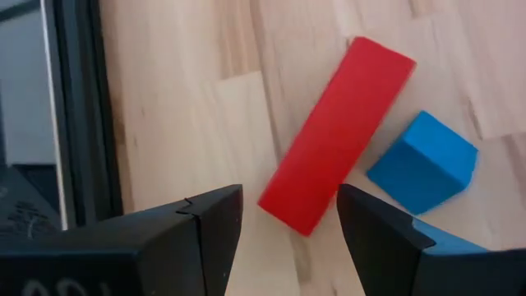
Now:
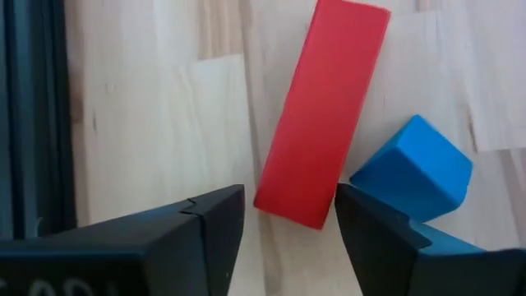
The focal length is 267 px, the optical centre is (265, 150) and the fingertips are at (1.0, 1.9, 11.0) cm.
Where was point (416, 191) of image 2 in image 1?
[426, 179]
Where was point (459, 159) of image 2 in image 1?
[464, 148]
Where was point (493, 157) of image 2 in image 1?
[497, 143]
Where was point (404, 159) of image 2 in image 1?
[414, 152]
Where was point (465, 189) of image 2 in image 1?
[471, 174]
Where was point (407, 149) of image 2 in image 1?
[415, 143]
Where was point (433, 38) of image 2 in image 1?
[431, 40]
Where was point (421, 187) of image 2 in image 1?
[430, 175]
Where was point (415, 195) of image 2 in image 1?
[426, 182]
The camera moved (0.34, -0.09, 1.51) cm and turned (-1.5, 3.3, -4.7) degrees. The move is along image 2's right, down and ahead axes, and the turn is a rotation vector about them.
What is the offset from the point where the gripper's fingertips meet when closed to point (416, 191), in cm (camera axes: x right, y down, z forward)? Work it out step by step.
Same point in image 1: (426, 179)
Lens distortion: small
With the camera's turn undone = (426, 179) rotated by (1.5, -3.3, 4.7) degrees = (403, 183)
Disparity in x = 403 - 416 = -13 px
Pixels from centre = 403 - 265 = 138 px
Depth = (focal length · move right - pixels from centre · move ahead) / disparity = (267 · 0.34 - 138 · 1.51) / (-13) = (90.78 - 208.38) / (-13) = -117.6 / (-13) = 9.0 cm
Right of the camera = (x - centre x) · depth / focal length = (416 - 265) · 9.0 / 267 = 5.1 cm
Down from the camera = (y - centre y) · depth / focal length = (191 - 150) · 9.0 / 267 = 1.4 cm
From the fingertips = (right, down, depth) - fingertips = (5.1, 1.4, 9.0) - (1.0, 1.9, 11.0) = (4.1, -0.5, -2.0) cm
Between the fingers? maybe
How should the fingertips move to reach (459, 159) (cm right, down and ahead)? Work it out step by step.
Same point in image 1: (464, 148)
Lens distortion: small
With the camera's turn undone = (464, 148) rotated by (1.5, -3.3, 4.7) degrees = (441, 156)
Disparity in x = 441 - 459 = -18 px
Pixels from centre = 441 - 265 = 176 px
Depth = (focal length · move right - pixels from centre · move ahead) / disparity = (267 · 0.34 - 176 · 1.51) / (-18) = (90.78 - 265.76) / (-18) = -174.98 / (-18) = 9.7 cm
Right of the camera = (x - centre x) · depth / focal length = (459 - 265) · 9.7 / 267 = 7.0 cm
Down from the camera = (y - centre y) · depth / focal length = (159 - 150) · 9.7 / 267 = 0.3 cm
From the fingertips = (right, down, depth) - fingertips = (7.0, 0.3, 9.7) - (1.0, 1.9, 11.0) = (6.0, -1.6, -1.3) cm
Between the fingers? no
